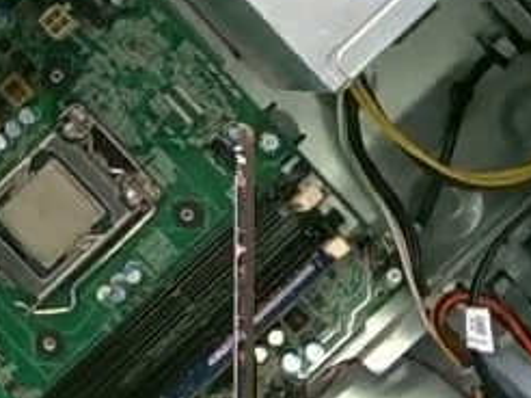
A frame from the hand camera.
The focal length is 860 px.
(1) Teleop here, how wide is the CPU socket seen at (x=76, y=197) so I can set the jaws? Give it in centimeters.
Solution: 6.5 centimeters.
